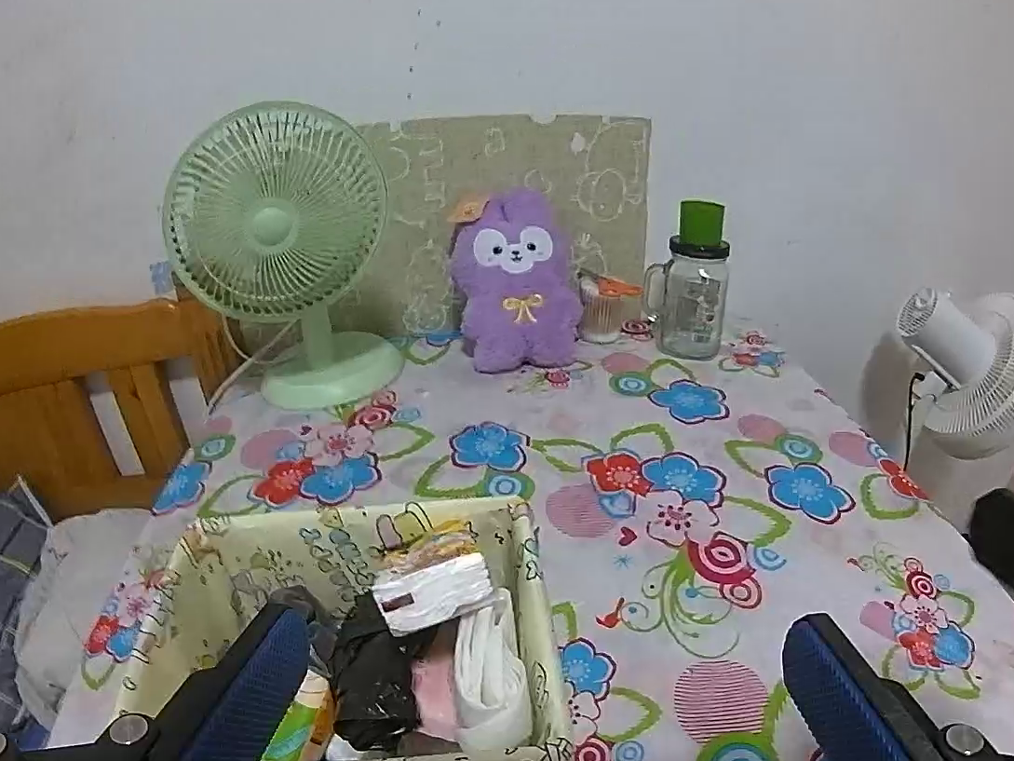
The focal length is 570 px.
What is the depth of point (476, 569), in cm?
23.4
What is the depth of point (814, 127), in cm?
65.9
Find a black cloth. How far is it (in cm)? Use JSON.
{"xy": [374, 675], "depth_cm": 23.5}
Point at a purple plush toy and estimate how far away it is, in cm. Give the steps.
Position in the image: (516, 293)
Opposite edges: (464, 292), (568, 272)
Apparent size = √((568 - 464)² + (292 - 272)²) = 106 px
Physical size ≈ 12.2 cm
Depth = focal length · physical size / apparent size = 570 · 12.2 / 106 = 65.6 cm
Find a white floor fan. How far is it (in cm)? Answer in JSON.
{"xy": [975, 373], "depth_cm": 68.8}
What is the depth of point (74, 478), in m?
0.731
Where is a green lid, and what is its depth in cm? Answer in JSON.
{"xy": [703, 223], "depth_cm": 59.4}
